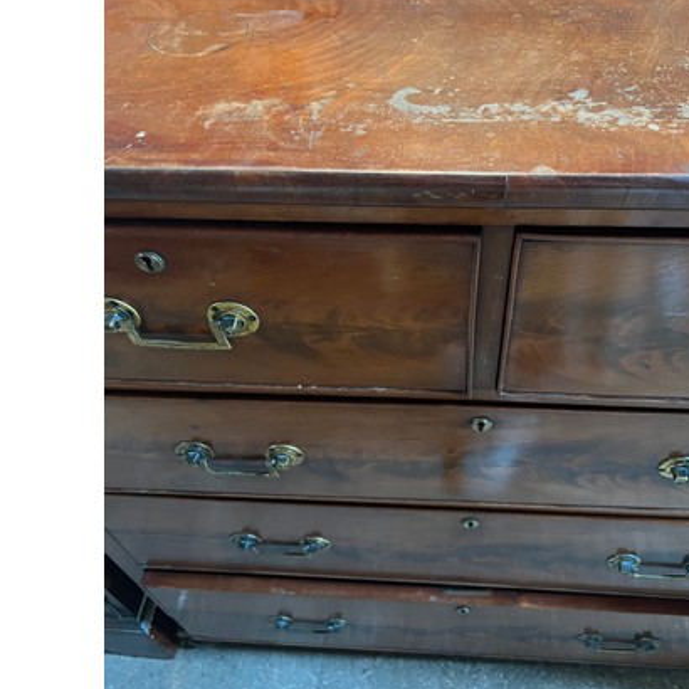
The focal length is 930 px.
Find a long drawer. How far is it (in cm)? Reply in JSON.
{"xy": [429, 546], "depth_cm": 135.0}
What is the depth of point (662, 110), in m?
0.897
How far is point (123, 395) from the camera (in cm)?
109.8
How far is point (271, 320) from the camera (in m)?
0.980
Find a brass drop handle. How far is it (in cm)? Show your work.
Pixel: (215, 318)
Endpoints: (105, 325), (257, 326)
Apparent span = sqrt((257 - 105)**2 + (326 - 325)**2) = 152 px
Actual span ~ 15.9 cm
Distance from the camera = focal length * actual span / apparent span = 930 * 15.9 / 152 = 97.3 cm
